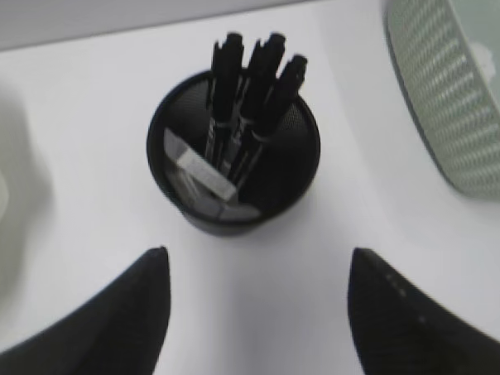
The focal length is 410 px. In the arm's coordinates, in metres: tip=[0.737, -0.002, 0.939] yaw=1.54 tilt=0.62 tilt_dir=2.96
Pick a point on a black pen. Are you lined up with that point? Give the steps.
Black pen: at (226, 69)
Spot straight below the gripper: (228, 272)
Error right in the image: about -0.010 m
Error up in the image: about 0.085 m
Image right, in the arm's axes = (cos(yaw), sin(yaw)) = (cos(1.54), sin(1.54)) = (0.031, 1.000)
Image up, in the arm's axes = (-sin(yaw), cos(yaw)) = (-1.000, 0.031)
Move = error right * image right + error up * image up = -0.010 * (0.031, 1.000) + 0.085 * (-1.000, 0.031) = (-0.085, -0.007) m
New position = tip + move = (0.737, -0.002) + (-0.085, -0.007) = (0.652, -0.009) m
Length of the move = sqrt((-0.085)^2 + (-0.007)^2) = 0.085 m
Lined up (within 0.02 m)? 0.085 >= 0.02, so no
